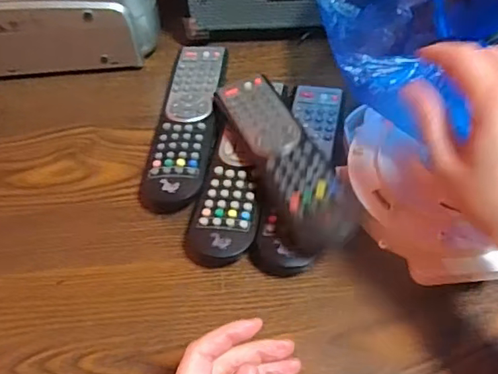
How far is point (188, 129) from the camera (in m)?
0.45
